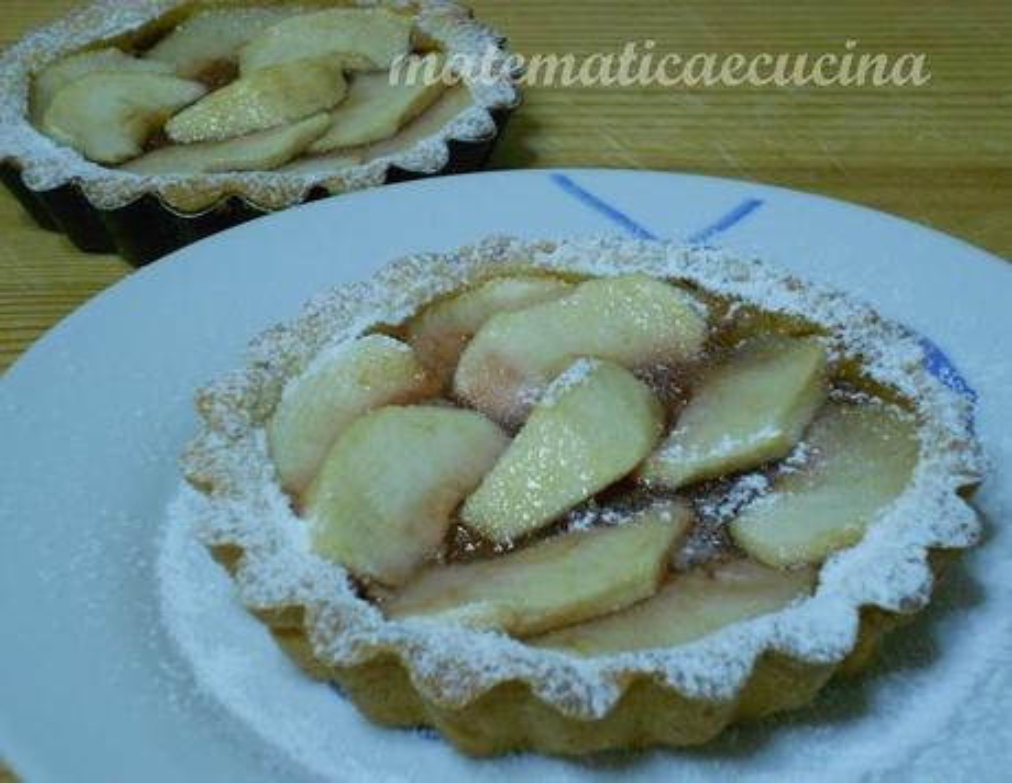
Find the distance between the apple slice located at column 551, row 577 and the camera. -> 30.3 centimetres
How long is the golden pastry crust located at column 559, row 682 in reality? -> 11.2 centimetres
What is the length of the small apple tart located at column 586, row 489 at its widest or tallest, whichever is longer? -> 12.2 centimetres
